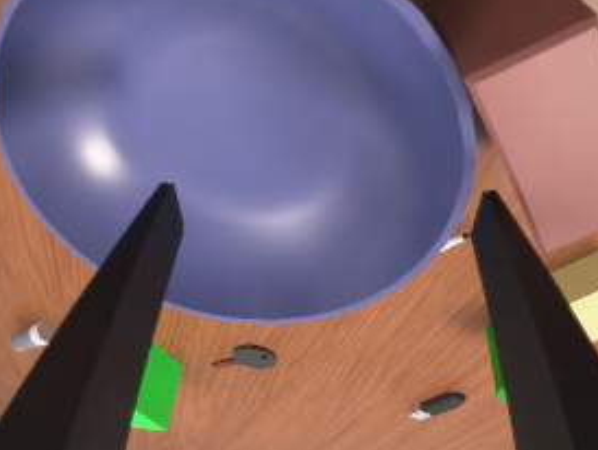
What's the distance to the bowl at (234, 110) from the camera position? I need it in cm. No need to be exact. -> 14
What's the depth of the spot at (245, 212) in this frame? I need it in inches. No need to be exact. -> 7
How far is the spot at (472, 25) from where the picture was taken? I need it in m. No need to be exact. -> 0.09
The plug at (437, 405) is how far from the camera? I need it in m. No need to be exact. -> 0.28
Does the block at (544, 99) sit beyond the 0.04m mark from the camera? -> Yes
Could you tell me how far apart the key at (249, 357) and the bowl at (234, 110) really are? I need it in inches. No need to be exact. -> 6
